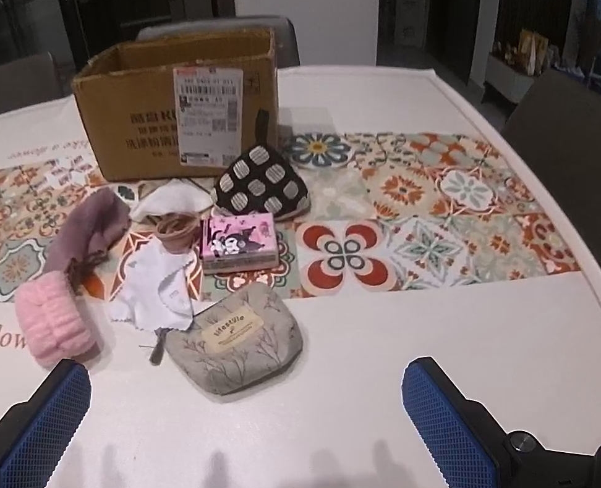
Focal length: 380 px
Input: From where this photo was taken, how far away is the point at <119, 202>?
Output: around 0.396 m
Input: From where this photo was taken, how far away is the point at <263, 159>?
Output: around 0.361 m
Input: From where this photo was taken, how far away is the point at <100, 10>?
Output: around 2.625 m
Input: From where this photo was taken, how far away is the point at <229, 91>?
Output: around 0.372 m
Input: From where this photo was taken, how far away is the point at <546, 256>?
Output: around 0.373 m
